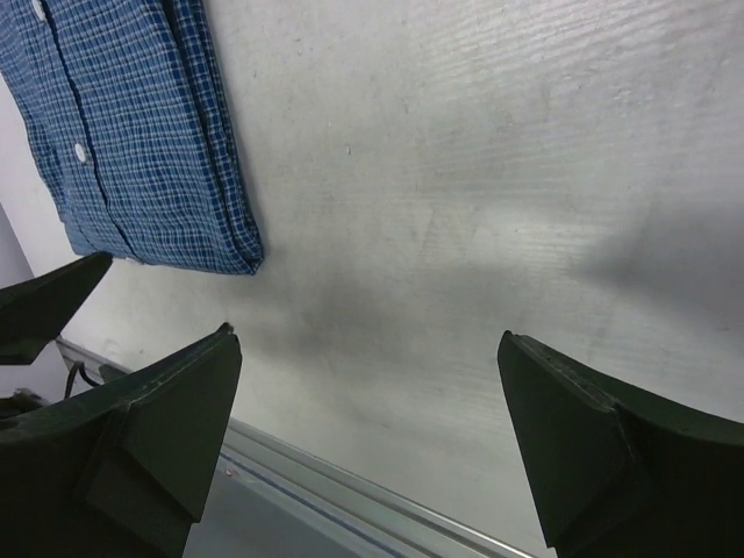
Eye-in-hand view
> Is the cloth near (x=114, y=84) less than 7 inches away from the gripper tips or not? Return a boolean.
false
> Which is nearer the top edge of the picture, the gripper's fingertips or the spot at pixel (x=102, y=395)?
the gripper's fingertips
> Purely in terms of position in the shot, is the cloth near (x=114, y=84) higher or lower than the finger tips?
higher
